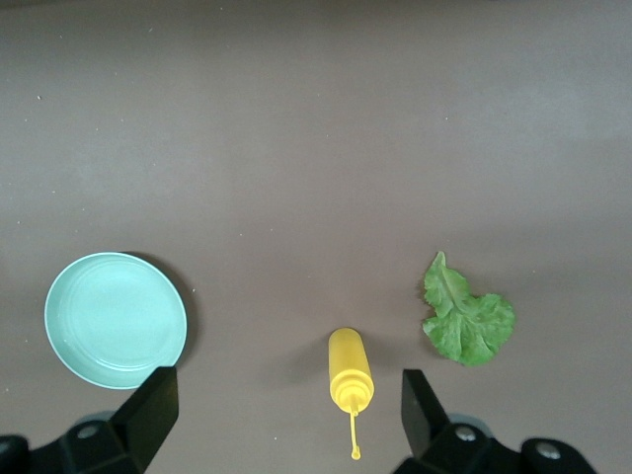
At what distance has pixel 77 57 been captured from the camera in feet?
1.639

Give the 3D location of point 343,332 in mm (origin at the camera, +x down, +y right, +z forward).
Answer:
(131, 34, 533)

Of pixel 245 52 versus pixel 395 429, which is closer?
pixel 245 52

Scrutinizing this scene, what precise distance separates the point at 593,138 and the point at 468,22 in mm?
227

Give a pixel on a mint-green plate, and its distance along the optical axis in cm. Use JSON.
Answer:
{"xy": [113, 318], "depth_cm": 54.3}

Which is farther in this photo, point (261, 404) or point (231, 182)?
point (261, 404)

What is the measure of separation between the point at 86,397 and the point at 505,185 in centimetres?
67.9

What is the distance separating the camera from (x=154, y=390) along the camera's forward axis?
129 mm

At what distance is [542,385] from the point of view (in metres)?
0.554

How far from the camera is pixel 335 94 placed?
1.642 feet

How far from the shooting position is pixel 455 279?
20.41 inches

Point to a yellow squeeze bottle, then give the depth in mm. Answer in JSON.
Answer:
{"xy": [350, 371], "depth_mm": 416}

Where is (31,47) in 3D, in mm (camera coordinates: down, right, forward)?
(-251, -378, 499)

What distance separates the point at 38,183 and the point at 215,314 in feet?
1.001

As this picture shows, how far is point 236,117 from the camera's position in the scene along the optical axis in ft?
1.662

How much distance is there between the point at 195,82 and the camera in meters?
0.501

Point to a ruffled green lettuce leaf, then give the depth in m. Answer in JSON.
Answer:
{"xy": [467, 320], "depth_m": 0.531}

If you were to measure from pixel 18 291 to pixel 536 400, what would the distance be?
77.2 cm

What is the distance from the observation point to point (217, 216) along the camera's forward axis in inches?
20.71
